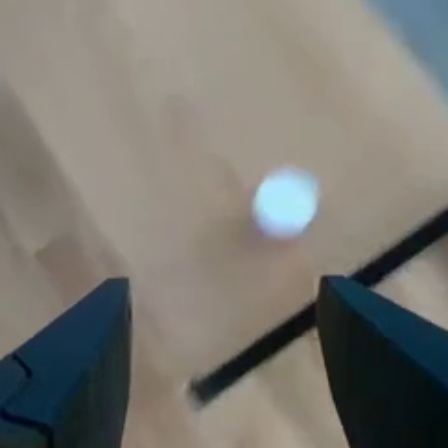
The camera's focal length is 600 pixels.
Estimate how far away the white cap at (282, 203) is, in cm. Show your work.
Real size ≈ 2.7 cm
Edges: (253, 203), (316, 203)
Apparent size = 316 - 253 = 63 px
Depth = focal length * real size / apparent size = 600 * 2.7 / 63 = 25.7 cm
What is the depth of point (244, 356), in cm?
30.4
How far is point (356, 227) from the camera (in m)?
0.314
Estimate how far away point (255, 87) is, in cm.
33.3
